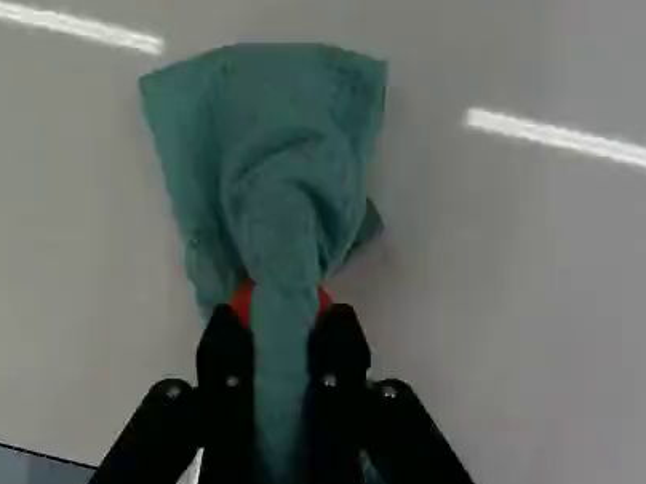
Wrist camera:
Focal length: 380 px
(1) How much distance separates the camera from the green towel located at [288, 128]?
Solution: 158mm.
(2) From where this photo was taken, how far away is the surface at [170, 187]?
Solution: About 178mm.
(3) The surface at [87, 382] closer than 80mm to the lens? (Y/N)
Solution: N.
